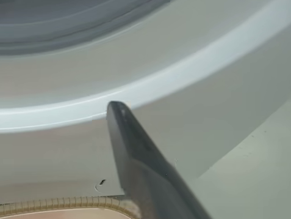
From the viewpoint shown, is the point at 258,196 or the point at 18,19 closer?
the point at 18,19

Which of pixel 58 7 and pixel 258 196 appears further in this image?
pixel 258 196

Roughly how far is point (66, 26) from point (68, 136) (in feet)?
0.38

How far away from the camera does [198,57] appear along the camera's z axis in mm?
254

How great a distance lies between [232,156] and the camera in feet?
1.99

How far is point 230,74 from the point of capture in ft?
0.88

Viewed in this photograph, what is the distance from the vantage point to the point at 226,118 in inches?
13.42

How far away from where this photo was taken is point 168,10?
0.700 feet

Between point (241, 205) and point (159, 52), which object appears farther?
point (241, 205)

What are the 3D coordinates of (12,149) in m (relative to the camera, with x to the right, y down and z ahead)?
(-0.121, 0.039, 0.267)

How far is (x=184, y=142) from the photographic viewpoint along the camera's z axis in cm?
35.9

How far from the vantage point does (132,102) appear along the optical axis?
0.26 meters

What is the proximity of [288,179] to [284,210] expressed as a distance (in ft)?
0.21

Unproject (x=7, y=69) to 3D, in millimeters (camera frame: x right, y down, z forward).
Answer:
(-101, -28, 209)

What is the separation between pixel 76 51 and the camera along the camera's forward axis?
0.711 feet

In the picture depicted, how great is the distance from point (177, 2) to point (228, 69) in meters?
0.08

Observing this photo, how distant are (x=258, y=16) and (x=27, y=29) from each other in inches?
6.47
